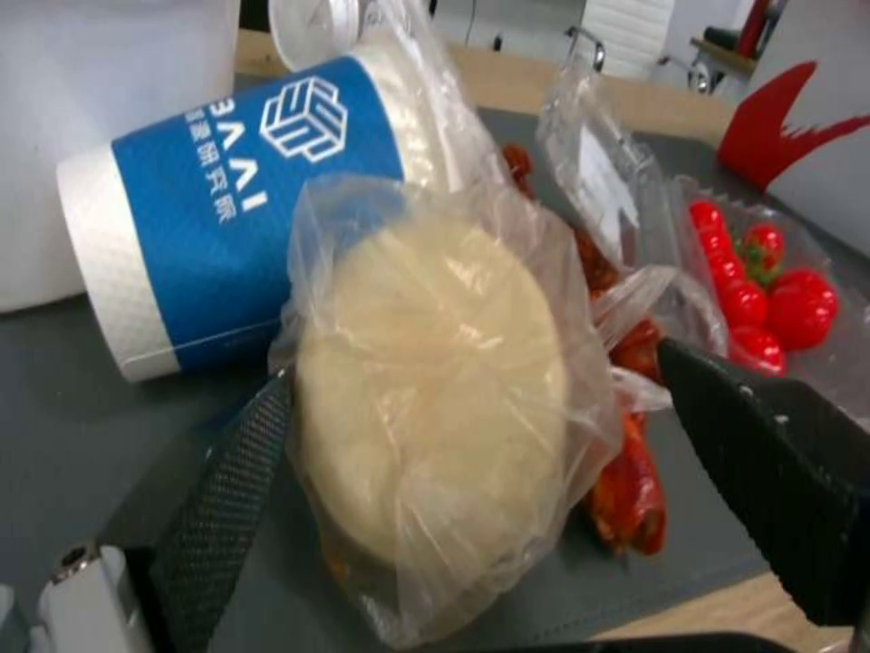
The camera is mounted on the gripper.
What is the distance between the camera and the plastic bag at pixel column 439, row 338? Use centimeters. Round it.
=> I'd say 11 cm.
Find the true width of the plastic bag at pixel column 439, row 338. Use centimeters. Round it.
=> 8 cm
